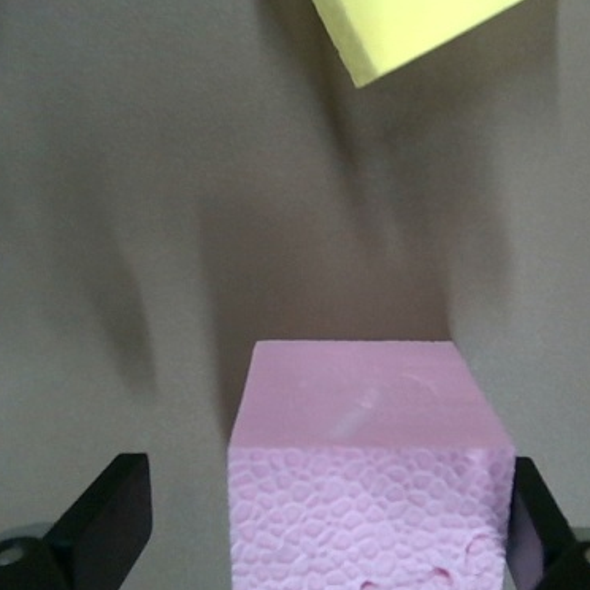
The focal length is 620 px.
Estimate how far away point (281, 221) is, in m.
0.174
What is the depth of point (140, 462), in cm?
14.5
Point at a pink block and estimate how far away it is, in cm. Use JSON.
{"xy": [370, 452], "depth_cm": 12.7}
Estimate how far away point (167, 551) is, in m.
0.195
